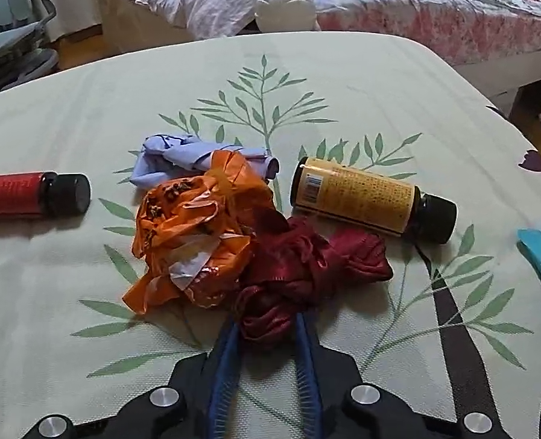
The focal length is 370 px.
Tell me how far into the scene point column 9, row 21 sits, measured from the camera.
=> 1.625 meters
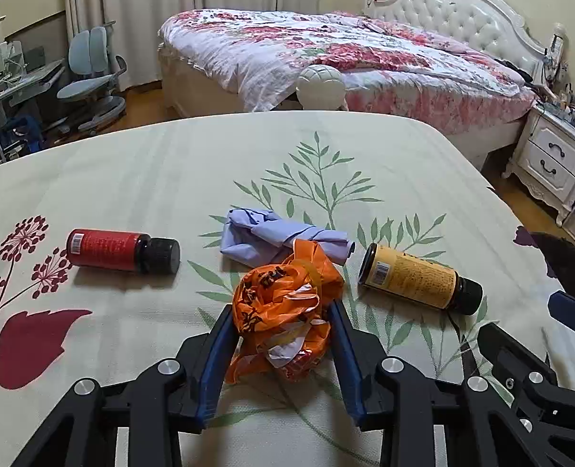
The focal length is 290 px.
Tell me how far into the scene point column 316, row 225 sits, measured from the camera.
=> 0.189 meters
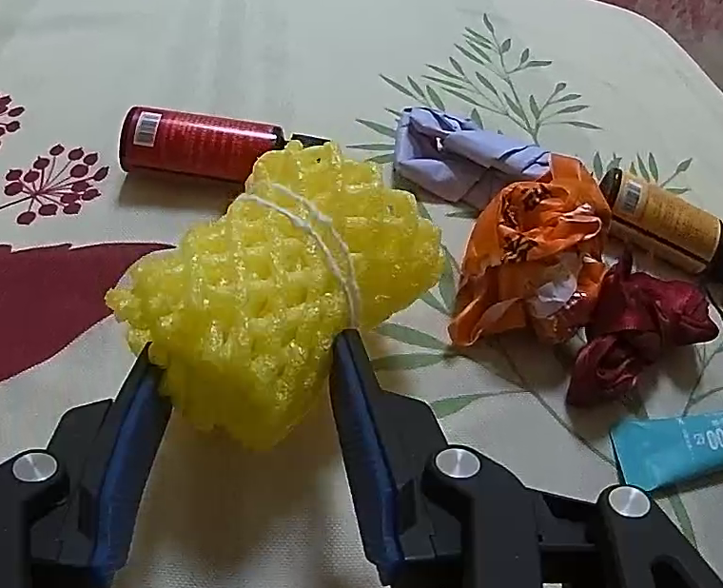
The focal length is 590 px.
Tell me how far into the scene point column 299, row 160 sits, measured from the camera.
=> 0.128 meters
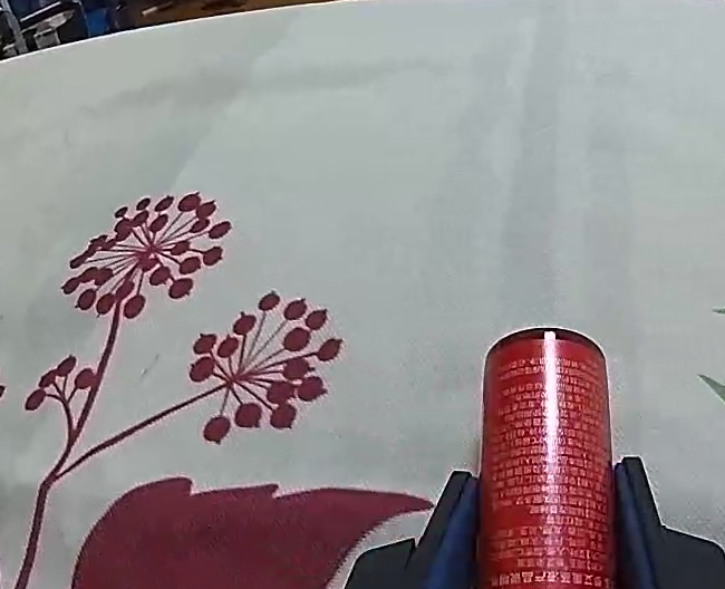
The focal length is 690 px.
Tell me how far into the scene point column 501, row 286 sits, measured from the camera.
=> 0.166 meters
